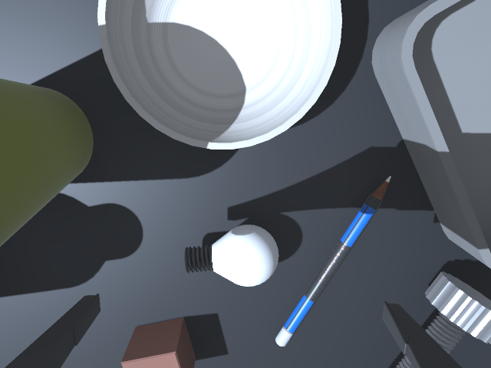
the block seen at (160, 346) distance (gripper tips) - 9 centimetres.
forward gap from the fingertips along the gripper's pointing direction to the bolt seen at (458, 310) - 4 centimetres.
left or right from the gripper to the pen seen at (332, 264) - Right.
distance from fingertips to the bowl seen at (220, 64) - 11 centimetres.
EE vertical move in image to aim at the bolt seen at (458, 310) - Down.
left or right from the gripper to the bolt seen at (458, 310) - Right.
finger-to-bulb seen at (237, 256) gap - 4 centimetres.
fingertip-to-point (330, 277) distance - 9 centimetres.
